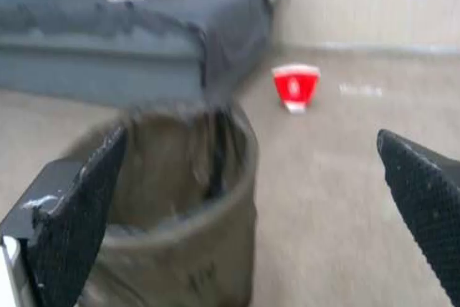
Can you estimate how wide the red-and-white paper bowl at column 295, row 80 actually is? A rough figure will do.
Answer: Maybe 13 centimeters.
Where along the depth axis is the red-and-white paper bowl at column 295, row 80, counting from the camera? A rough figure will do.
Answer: About 101 centimeters from the camera.
